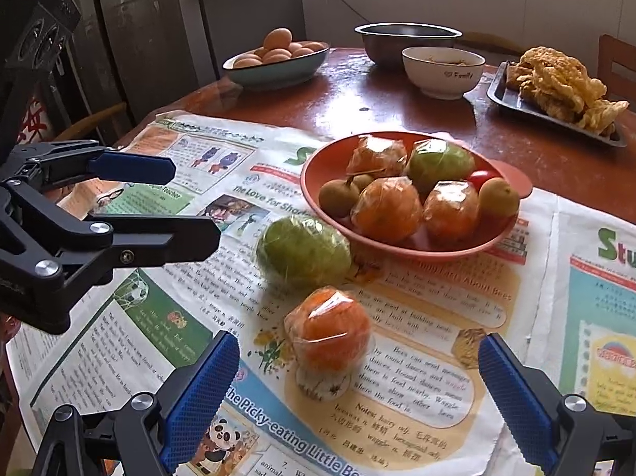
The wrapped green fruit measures 5.2 centimeters across.
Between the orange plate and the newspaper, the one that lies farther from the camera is the orange plate.
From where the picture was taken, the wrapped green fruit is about 16.3 centimeters away.
